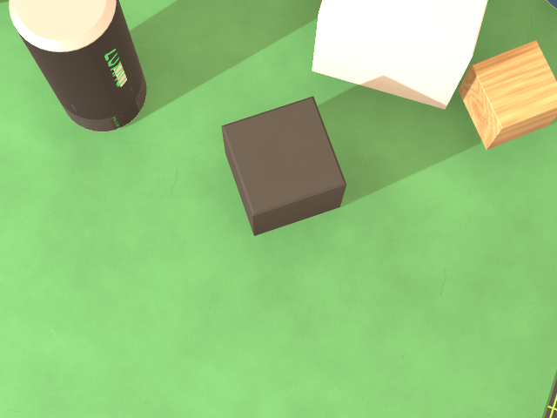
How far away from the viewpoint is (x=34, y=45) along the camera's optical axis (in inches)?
19.00

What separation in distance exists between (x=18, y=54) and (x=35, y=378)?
0.665 feet

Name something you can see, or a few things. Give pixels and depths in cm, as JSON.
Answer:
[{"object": "block", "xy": [510, 94], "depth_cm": 57.1}]

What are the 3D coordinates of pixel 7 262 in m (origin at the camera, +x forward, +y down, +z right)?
(0.588, 0.032, -0.162)

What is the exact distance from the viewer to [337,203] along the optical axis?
0.583 m

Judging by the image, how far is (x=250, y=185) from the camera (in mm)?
543

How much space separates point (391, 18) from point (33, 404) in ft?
0.979

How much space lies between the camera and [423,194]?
1.969 ft

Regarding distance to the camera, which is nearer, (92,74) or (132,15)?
(92,74)

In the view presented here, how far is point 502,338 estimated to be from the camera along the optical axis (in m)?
0.580

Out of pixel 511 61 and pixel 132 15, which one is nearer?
pixel 511 61

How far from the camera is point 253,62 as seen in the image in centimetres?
61.9

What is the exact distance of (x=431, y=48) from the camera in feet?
1.756

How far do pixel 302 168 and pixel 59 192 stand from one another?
15.6 centimetres

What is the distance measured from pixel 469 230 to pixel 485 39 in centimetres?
12.5

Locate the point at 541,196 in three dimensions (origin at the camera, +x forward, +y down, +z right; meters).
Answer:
(0.601, -0.008, 0.161)

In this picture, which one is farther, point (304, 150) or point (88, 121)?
point (88, 121)

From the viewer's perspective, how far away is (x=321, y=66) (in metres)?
0.606
